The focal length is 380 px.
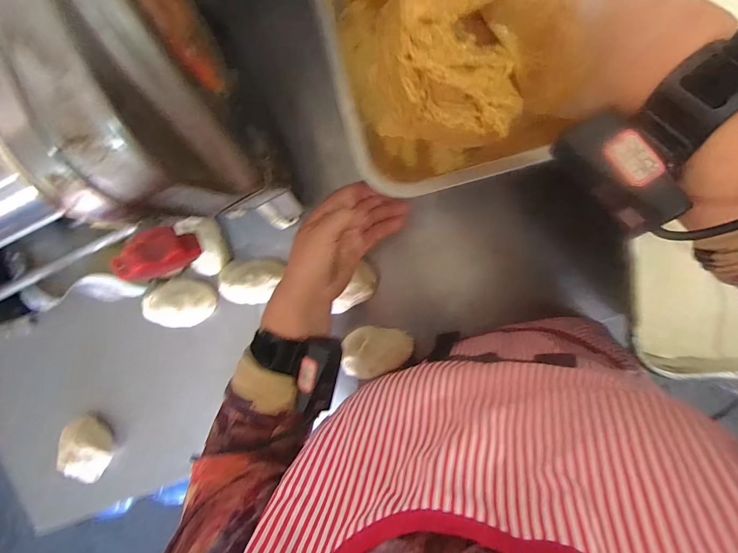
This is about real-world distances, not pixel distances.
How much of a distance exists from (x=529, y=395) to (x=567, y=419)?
0.032m

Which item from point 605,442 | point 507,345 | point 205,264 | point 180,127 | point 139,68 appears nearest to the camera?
point 139,68

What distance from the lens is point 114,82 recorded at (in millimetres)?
172

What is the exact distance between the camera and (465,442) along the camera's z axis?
291 millimetres

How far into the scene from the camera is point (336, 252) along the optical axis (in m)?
0.348

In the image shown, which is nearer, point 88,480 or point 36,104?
point 36,104

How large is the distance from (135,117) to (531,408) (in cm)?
32.6

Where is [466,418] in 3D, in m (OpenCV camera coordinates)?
(0.078, 0.114, 0.304)

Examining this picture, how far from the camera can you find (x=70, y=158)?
16.3 cm

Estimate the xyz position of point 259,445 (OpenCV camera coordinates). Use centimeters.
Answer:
(-10.1, 15.7, 35.1)

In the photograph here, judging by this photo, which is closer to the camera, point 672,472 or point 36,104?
point 36,104

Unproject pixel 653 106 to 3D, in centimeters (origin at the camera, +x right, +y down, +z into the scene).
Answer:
(15.1, -9.0, 20.1)

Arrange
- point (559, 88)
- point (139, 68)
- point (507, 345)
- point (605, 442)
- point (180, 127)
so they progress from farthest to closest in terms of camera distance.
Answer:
point (507, 345) → point (605, 442) → point (559, 88) → point (180, 127) → point (139, 68)

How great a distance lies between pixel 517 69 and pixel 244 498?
34.3 cm

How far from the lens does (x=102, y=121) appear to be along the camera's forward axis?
16.4 centimetres

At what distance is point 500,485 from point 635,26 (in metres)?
0.282

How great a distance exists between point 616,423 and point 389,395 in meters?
0.170

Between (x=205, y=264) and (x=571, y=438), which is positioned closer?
(x=571, y=438)

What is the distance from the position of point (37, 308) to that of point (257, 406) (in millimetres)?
234

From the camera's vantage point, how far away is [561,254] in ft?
1.874

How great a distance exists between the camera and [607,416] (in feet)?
0.943

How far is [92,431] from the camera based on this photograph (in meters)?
0.534

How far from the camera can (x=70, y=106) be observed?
16.0 cm
